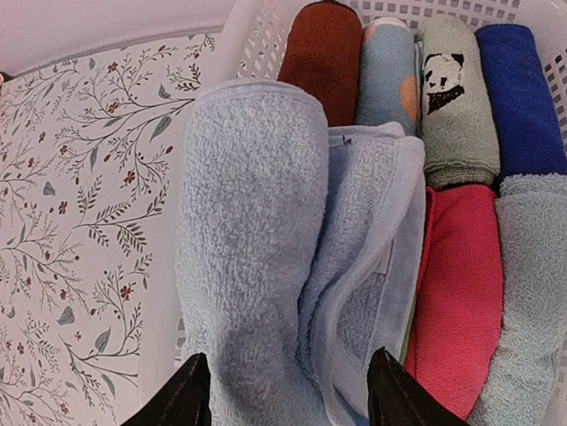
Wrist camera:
Question: distance from camera to point (x=76, y=231), in centimeters?
Answer: 28 cm

Question: Estimate the distance from the camera to point (x=481, y=78). Report lengths in centimeters.
Answer: 17 cm

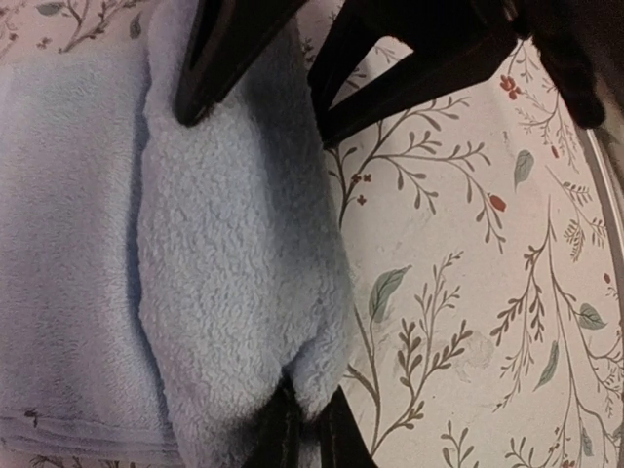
Question: distance from camera to point (x=250, y=331), in centimeters?
Answer: 9 cm

Question: Estimate the distance from the camera to point (x=246, y=396). Report lengths in centimeters.
Answer: 9 cm

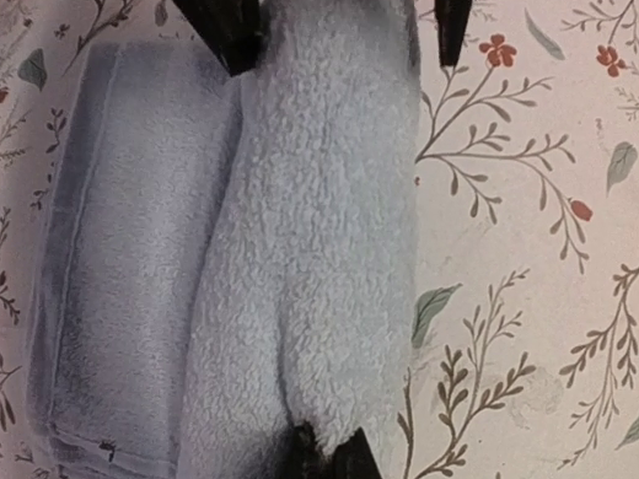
Question: distance from camera to point (x=543, y=31), in centimeters?
Answer: 16 cm

Question: Estimate the distance from the camera to point (x=113, y=340). Report lengths in centimeters.
Answer: 14 cm

